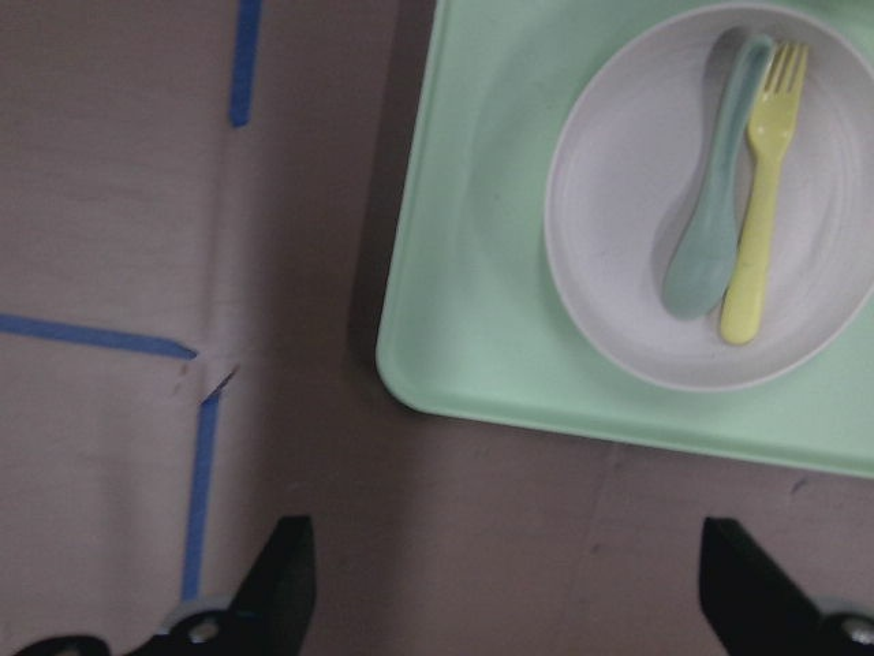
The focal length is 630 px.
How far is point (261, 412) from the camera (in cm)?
35.8
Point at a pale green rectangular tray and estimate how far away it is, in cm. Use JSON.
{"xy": [481, 342], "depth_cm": 36.1}
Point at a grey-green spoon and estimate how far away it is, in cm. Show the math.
Pixel: (702, 265)
Endpoints: (684, 318), (772, 40)
Size in pixels = √((772 − 684)² + (318 − 40)²) = 292 px
Actual size ≈ 15.4 cm
Distance from the camera = focal length × actual size ÷ size in pixels = 630 × 15.4 ÷ 292 = 33.2 cm
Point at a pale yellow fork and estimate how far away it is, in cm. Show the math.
Pixel: (769, 129)
Endpoints: (732, 343), (786, 42)
Size in pixels = √((786 − 732)² + (343 − 42)²) = 306 px
Actual size ≈ 16.5 cm
Distance from the camera = focal length × actual size ÷ size in pixels = 630 × 16.5 ÷ 306 = 34.0 cm
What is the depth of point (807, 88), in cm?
34.6
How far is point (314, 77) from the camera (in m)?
0.320
